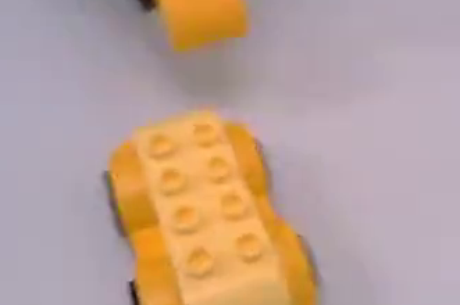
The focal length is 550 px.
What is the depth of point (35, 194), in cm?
22.4
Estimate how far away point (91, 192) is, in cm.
22.8
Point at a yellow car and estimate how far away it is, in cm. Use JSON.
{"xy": [225, 279], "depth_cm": 16.8}
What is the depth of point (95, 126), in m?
0.249
